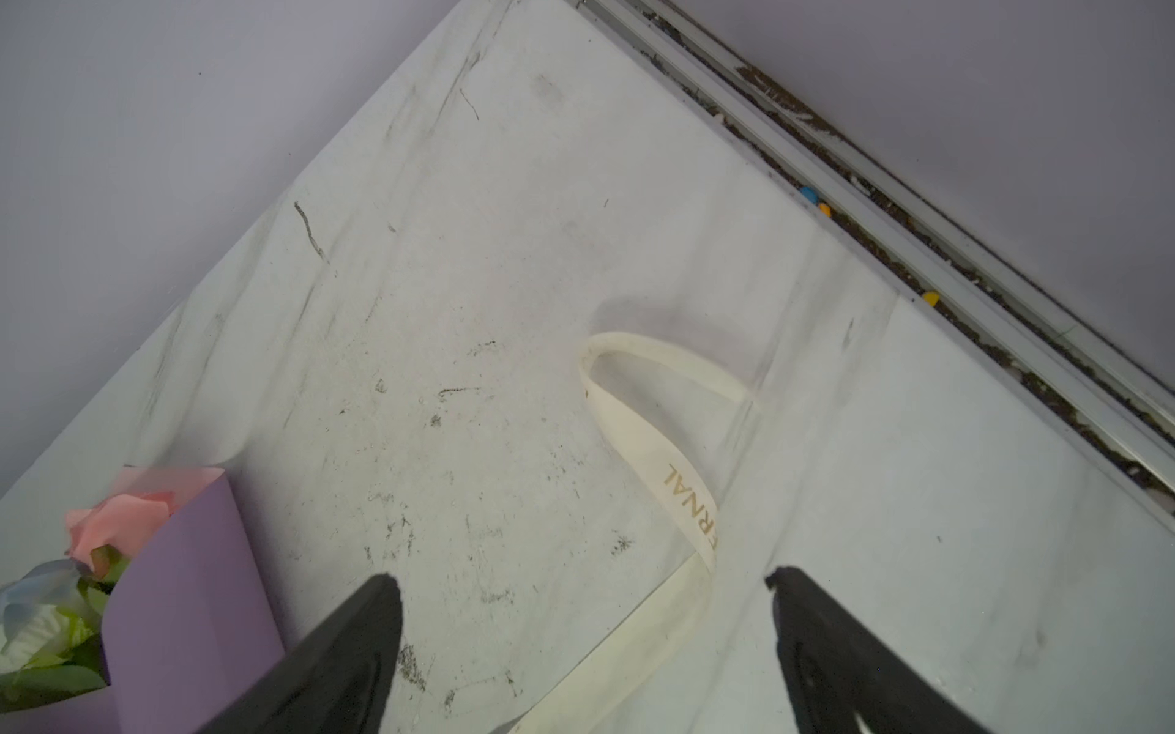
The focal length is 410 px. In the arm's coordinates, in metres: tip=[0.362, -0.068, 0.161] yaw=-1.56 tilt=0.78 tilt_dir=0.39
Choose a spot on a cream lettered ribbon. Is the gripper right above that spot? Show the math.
Cream lettered ribbon: at (655, 630)
Going straight down, the gripper lands at: (665, 517)
Gap right in the picture ≈ -0.009 m
Gap up in the picture ≈ -0.054 m
Picture right, in the arm's axes = (cos(yaw), sin(yaw)) = (cos(-1.56), sin(-1.56)) = (0.011, -1.000)
Picture up, in the arm's axes = (-sin(yaw), cos(yaw)) = (1.000, 0.011)
Move = gap right · picture right + gap up · picture up = -0.009 · (0.011, -1.000) + (-0.054) · (1.000, 0.011) = (-0.054, 0.008) m
Goal = tip + move = (0.362, -0.068) + (-0.054, 0.008) = (0.308, -0.060) m
Distance to move = √((-0.054)² + 0.008²) = 0.055 m
Lined up (within 0.02 m)? 0.055 ≥ 0.02, so no
